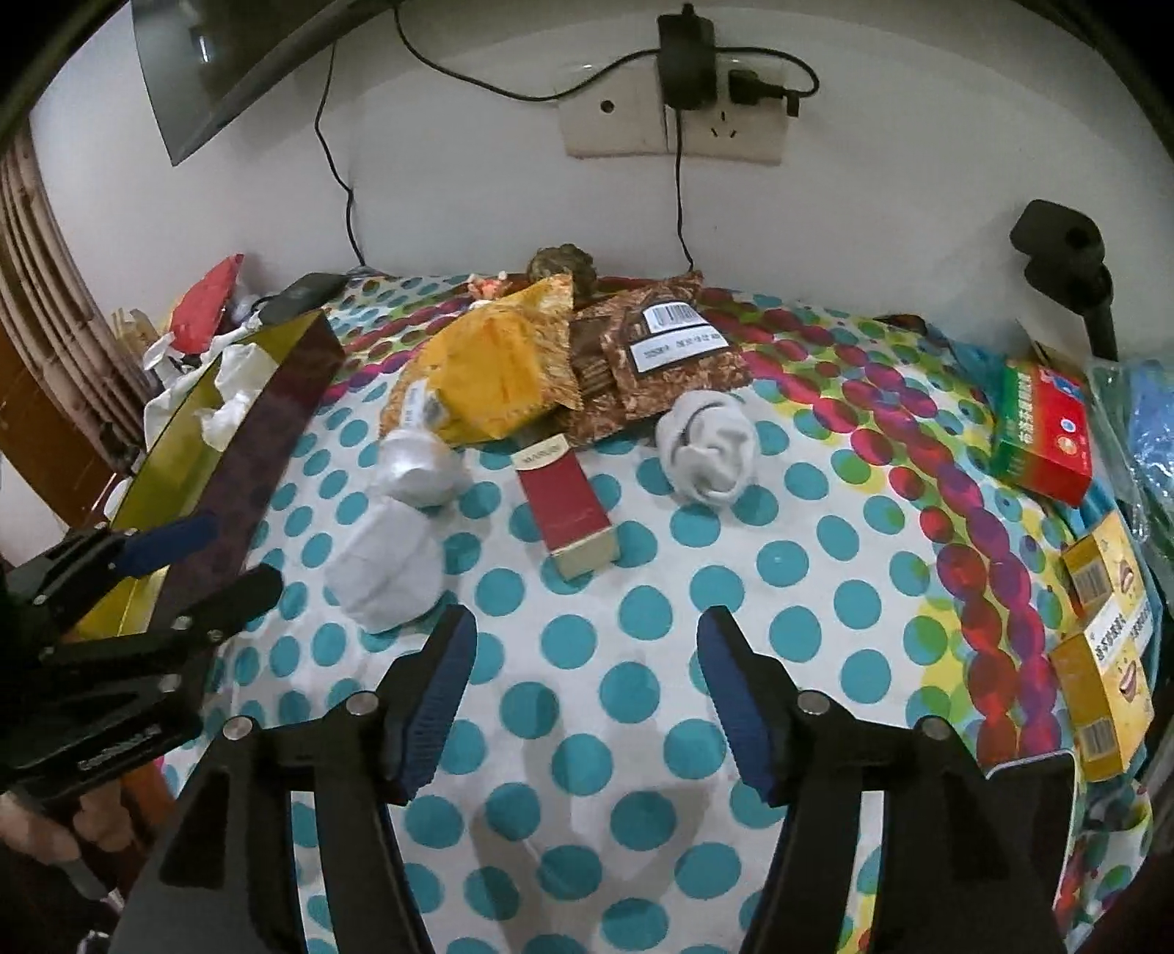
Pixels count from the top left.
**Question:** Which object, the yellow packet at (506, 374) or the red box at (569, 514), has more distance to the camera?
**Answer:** The yellow packet is further.

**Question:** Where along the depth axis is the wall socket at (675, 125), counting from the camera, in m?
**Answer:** Close to 0.238 meters.

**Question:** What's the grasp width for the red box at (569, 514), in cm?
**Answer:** About 2.8 centimeters, judging by the image.

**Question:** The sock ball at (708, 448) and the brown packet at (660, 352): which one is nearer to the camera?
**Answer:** It's the sock ball.

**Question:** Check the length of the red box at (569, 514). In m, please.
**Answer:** It measures roughly 0.066 meters.

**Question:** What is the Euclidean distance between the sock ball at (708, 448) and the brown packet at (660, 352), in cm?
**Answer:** My estimate is 6.3 centimeters.

